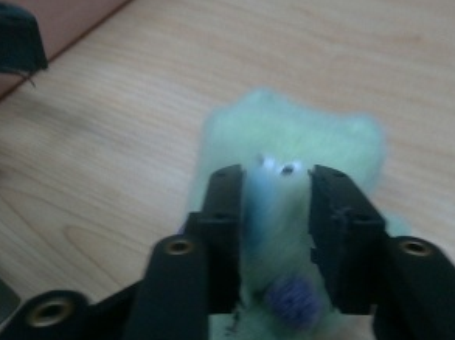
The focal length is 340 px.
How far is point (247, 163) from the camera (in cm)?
10.2
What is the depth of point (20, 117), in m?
0.205
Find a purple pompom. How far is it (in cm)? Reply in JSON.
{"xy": [291, 295], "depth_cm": 8.6}
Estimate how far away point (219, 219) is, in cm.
7.0
